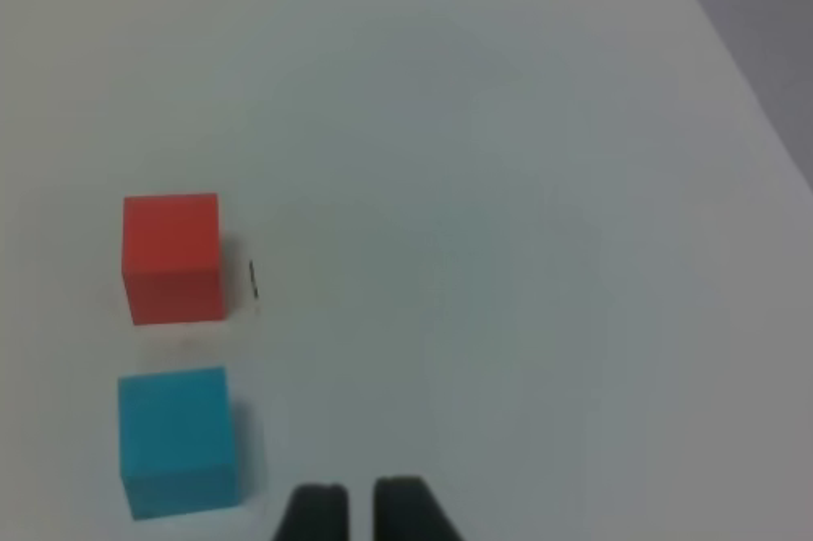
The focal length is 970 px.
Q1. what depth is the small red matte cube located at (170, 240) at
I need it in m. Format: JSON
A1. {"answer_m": 0.40}

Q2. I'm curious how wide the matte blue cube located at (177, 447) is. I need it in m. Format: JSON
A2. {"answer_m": 0.04}

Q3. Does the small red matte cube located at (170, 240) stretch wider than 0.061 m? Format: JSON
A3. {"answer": false}

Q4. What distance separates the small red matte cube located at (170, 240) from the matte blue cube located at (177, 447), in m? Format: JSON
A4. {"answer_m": 0.09}

